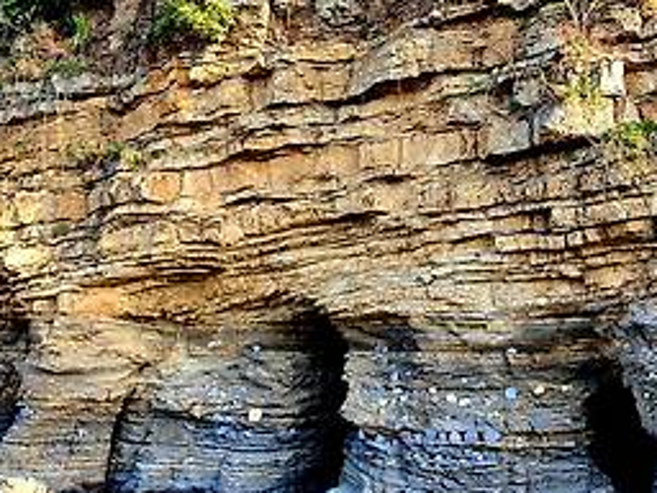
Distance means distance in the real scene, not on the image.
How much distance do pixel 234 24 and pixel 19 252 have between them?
5.12 m

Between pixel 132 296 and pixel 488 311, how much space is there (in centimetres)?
569

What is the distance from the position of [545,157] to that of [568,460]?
396 centimetres

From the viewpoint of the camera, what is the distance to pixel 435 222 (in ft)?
34.9

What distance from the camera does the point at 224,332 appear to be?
12.6m

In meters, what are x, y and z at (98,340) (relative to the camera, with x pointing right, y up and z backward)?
(-3.73, -1.49, -12.72)

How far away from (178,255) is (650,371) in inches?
266

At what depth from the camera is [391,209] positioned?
1085 cm

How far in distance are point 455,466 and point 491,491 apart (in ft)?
1.78

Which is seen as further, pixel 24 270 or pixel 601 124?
pixel 24 270

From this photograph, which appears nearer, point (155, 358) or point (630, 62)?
point (630, 62)

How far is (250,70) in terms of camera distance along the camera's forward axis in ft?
38.2

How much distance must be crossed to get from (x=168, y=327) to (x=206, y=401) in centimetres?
139

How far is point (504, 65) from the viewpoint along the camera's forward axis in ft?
34.4

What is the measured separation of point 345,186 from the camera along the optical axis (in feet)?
36.5

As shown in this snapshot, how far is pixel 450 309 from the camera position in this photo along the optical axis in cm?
1049

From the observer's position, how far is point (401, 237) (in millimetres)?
10839

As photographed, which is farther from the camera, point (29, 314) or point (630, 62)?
point (29, 314)

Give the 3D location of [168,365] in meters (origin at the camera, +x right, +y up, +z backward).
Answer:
(-2.61, -1.91, -12.77)

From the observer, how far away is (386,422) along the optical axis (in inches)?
428

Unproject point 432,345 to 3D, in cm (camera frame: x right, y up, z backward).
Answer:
(142, -133, -1079)
